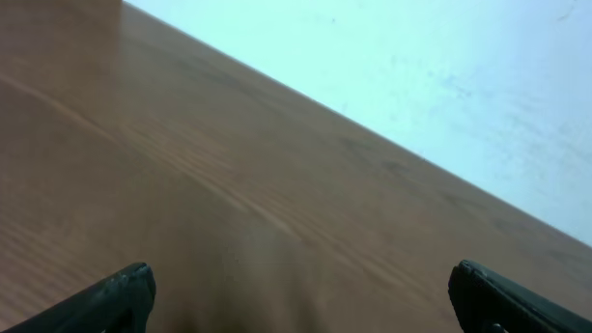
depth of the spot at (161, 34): 22.6 inches
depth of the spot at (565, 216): 22.9 inches
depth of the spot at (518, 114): 20.6 inches
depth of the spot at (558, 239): 22.0 inches
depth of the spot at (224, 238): 11.0 inches
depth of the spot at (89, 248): 9.0 inches
